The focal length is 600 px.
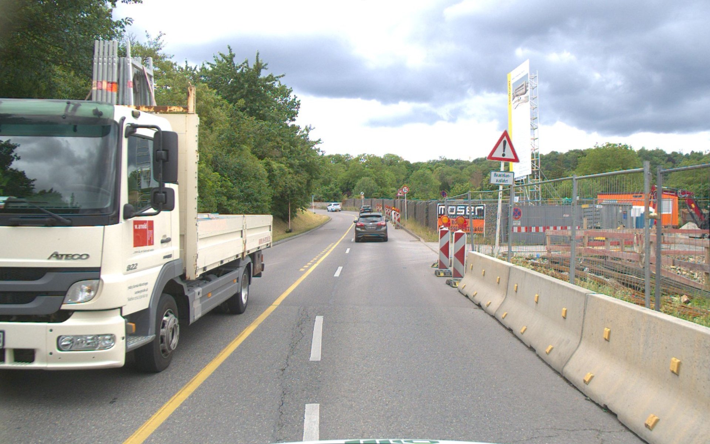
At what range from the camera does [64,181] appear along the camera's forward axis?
661cm

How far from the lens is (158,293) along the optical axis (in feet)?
18.5

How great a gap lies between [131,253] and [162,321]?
995mm

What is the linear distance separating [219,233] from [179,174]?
87 centimetres

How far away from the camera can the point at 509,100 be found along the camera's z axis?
1288 inches

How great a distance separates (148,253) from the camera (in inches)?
214

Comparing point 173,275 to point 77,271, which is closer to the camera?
point 77,271

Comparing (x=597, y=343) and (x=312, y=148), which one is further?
(x=312, y=148)

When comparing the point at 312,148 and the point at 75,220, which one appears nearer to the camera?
the point at 75,220

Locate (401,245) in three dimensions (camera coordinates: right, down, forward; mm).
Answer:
(1906, 1239, 28357)

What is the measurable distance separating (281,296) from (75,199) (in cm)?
639

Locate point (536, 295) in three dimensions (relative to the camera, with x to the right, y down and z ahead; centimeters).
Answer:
(234, 97, 795)

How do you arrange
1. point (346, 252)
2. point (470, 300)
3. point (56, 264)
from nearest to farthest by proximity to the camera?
point (56, 264), point (470, 300), point (346, 252)

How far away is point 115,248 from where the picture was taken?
206 inches

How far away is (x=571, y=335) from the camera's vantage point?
644 centimetres

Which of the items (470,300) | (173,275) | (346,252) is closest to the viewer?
(173,275)

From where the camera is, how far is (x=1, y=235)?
481 centimetres

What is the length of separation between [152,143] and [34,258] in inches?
57.4

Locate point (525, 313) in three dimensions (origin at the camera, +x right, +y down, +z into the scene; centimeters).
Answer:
(227, 125, 822)

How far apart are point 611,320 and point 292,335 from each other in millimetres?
4091

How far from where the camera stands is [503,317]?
29.6 ft

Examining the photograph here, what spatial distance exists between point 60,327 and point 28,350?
1.24ft

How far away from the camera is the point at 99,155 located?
6.73 m
